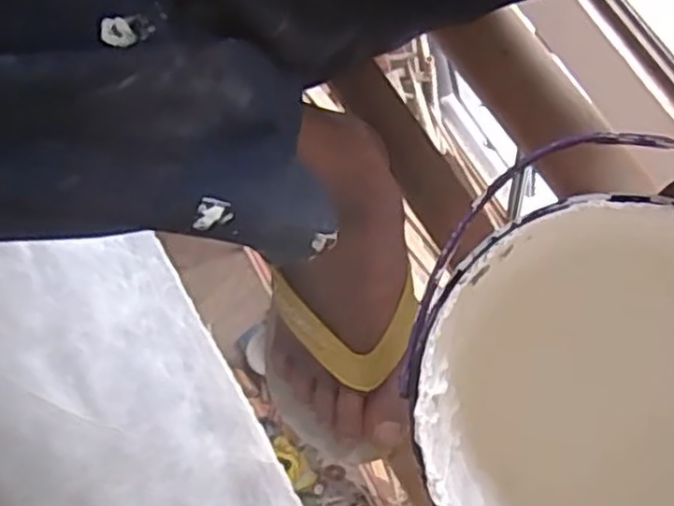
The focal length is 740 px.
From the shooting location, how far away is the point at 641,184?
51.1cm

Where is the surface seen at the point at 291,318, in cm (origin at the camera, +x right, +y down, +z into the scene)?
(-2.5, 4.0, 48.3)

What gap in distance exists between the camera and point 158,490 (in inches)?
45.19

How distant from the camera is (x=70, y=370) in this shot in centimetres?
110.9

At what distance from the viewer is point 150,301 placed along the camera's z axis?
182.4 cm

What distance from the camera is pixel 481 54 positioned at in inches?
22.28

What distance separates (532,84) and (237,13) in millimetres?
291

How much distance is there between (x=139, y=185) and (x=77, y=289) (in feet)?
3.65

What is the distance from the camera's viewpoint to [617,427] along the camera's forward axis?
0.44m

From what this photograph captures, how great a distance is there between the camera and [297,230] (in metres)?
0.32

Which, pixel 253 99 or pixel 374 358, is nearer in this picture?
pixel 253 99

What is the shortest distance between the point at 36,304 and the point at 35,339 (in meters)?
0.08

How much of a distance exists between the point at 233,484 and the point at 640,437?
119.0 centimetres

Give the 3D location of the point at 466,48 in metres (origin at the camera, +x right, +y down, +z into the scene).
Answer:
(0.103, -0.161, 0.569)

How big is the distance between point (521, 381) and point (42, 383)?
2.290 feet

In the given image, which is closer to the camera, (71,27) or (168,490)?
(71,27)

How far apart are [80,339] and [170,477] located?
24.7cm

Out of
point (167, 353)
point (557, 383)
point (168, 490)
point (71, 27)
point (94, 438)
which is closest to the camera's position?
point (71, 27)

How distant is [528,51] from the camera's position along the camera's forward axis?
1.811 ft

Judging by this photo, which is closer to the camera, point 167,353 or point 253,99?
point 253,99

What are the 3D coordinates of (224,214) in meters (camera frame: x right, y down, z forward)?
(-0.039, -0.015, 0.294)

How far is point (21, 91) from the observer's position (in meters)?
0.23

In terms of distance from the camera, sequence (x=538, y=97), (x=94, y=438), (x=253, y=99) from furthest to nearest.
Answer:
(x=94, y=438), (x=538, y=97), (x=253, y=99)
